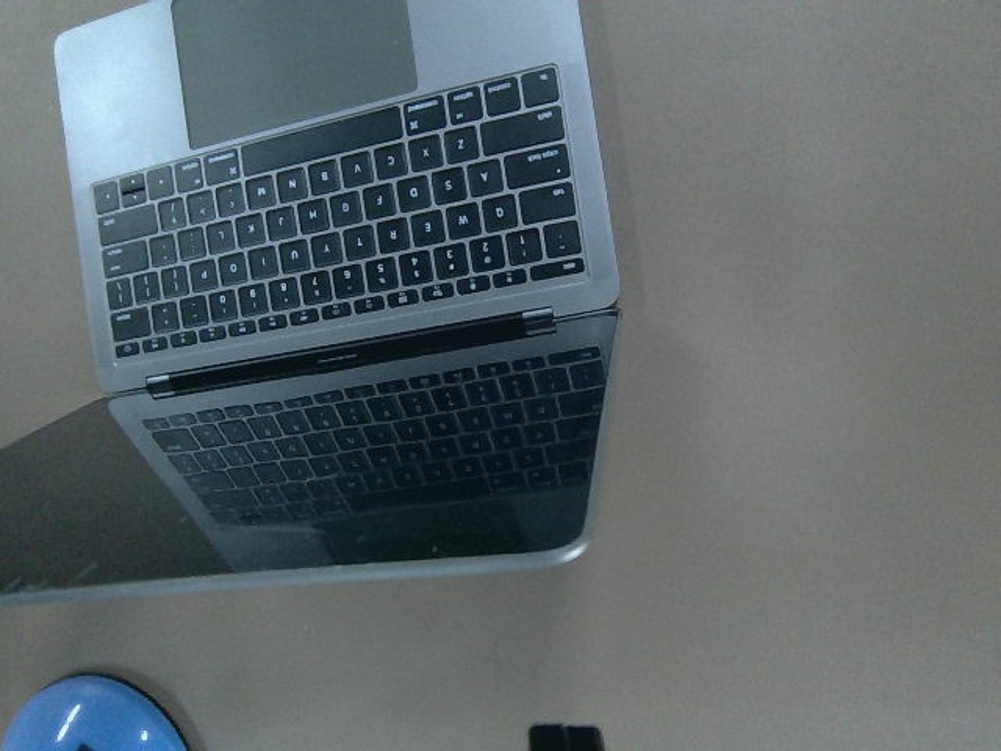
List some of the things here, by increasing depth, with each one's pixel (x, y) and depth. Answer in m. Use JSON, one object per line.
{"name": "silver laptop", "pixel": [257, 185], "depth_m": 0.392}
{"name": "blue round object", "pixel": [77, 712], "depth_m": 0.426}

